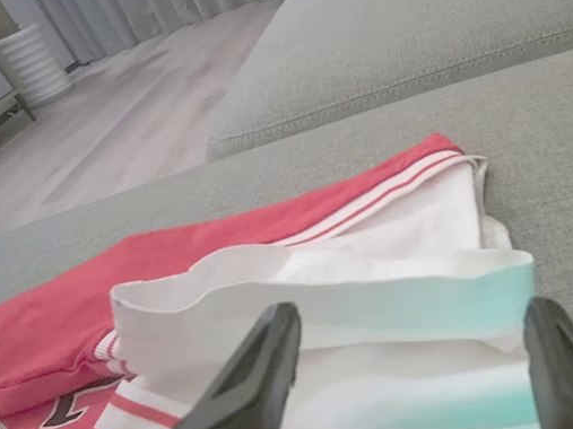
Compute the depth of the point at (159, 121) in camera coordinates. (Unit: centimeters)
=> 213.9 centimeters or so.
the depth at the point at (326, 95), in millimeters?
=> I'd say 586 millimeters.
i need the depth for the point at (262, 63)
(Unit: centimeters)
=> 71.2 centimeters from the camera.
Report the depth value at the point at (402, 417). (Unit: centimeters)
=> Around 13.9 centimeters.
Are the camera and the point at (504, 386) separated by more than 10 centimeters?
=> yes
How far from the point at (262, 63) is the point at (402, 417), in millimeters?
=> I'd say 620 millimeters.
